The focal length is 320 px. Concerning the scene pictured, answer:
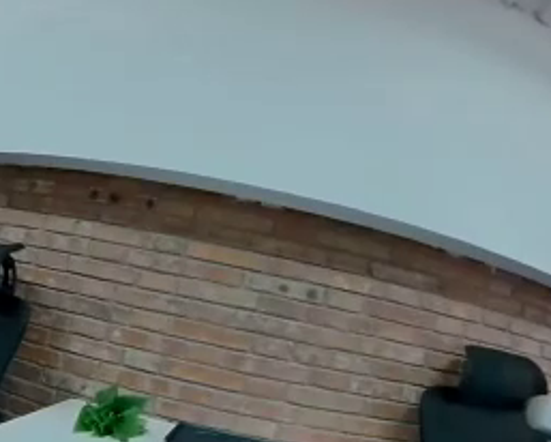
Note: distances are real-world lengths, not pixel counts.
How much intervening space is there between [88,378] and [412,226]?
1.00 meters

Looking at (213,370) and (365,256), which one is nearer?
(213,370)

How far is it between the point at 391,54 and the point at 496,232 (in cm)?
64.8

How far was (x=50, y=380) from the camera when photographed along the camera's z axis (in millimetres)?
732

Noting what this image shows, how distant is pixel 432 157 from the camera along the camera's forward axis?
36.55 inches

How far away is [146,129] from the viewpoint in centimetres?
87.6

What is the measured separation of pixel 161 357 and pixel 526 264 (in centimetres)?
112.1

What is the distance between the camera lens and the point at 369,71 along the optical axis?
1.01m

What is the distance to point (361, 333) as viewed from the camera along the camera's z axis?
87.3 centimetres

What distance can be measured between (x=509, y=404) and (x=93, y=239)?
1.33 m

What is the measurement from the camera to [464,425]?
0.69 meters

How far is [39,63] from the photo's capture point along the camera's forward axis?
3.117 ft

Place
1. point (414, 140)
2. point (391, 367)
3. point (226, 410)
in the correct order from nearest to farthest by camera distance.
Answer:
point (226, 410), point (391, 367), point (414, 140)

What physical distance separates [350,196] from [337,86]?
1.153ft

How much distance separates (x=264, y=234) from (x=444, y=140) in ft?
2.01

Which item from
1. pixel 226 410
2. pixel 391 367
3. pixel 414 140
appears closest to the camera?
pixel 226 410

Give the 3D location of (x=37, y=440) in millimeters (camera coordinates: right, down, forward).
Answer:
(-453, 376, 416)

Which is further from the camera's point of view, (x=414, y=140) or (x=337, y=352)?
(x=414, y=140)

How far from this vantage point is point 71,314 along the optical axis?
0.81m

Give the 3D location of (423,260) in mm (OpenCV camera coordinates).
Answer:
(464, 106, 972)

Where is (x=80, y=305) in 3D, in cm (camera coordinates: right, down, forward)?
(-56.4, 21.5, 82.1)

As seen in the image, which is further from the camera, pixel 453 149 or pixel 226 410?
pixel 453 149

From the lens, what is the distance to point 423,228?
2.805 feet
